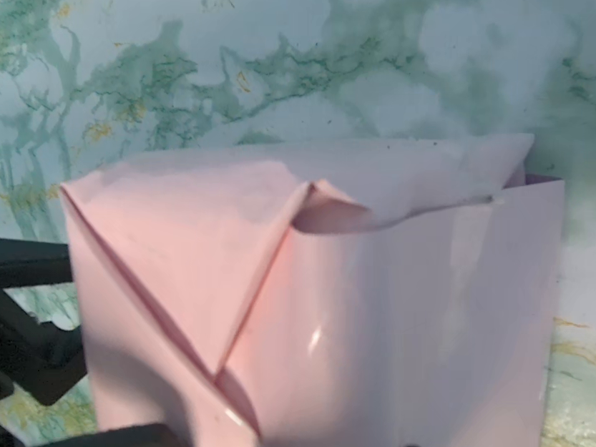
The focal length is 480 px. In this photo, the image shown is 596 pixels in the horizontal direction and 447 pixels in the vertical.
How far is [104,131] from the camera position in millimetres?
321

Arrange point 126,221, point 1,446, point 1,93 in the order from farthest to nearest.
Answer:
point 1,93
point 1,446
point 126,221

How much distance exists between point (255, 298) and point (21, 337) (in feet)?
0.39

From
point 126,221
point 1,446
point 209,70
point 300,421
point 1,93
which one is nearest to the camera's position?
point 300,421

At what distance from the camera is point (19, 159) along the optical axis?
0.39 m

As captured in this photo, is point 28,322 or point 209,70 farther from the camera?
point 209,70

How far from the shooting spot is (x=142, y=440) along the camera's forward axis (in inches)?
4.10

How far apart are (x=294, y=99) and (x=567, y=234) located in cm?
13.2

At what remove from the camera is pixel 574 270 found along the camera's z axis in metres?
0.17

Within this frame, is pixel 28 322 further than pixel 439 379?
Yes

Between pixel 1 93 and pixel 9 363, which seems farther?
pixel 1 93

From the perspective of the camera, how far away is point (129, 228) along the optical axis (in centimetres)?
10.6

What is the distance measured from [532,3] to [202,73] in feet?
0.55

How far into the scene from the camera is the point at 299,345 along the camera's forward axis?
0.265ft

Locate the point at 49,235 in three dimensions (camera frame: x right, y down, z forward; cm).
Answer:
(-18.7, 0.8, 37.7)

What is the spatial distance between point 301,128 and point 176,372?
5.96 inches

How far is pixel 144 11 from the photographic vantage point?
0.28 metres

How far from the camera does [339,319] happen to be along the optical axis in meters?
0.08

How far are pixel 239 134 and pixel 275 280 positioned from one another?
18.4cm

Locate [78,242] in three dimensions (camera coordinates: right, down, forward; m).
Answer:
(-0.051, 0.004, 0.118)

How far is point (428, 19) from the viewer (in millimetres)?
190

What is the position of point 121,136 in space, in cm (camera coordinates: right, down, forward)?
(-11.0, -5.3, 31.1)

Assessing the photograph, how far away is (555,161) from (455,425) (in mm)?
107
